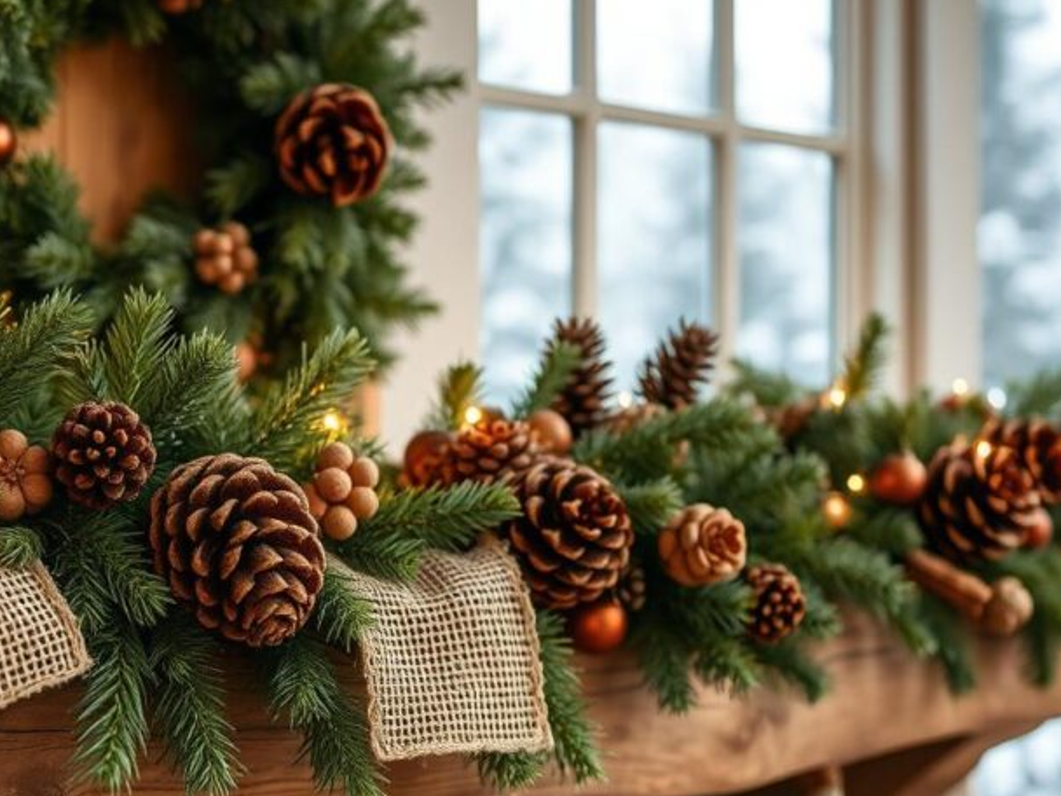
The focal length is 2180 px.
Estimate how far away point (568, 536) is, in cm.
100.9
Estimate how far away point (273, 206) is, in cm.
117.7
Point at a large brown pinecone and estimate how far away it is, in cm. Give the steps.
Location: (238, 548)
Edges: (185, 465), (294, 634)
Size in pixels = √((294 − 185)² + (634 − 465)²) = 201 px
Actual size ≈ 8.1 cm
Distance = focal length × actual size ÷ size in pixels = 2180 × 8.1 ÷ 201 = 87.9 cm
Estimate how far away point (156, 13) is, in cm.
115.7
